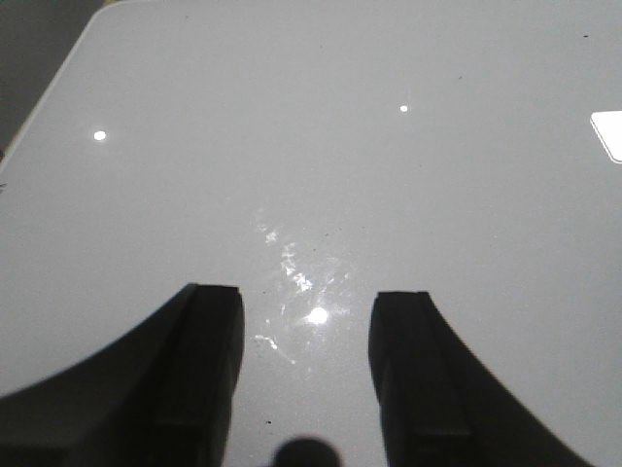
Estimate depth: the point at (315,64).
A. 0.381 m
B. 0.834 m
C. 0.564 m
C

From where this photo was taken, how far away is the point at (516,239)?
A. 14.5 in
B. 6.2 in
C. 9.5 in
A

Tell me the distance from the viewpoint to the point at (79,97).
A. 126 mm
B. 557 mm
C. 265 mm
B

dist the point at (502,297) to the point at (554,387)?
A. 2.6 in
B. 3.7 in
A

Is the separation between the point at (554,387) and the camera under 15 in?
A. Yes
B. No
A

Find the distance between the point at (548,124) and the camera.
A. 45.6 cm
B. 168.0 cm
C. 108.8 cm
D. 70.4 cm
A

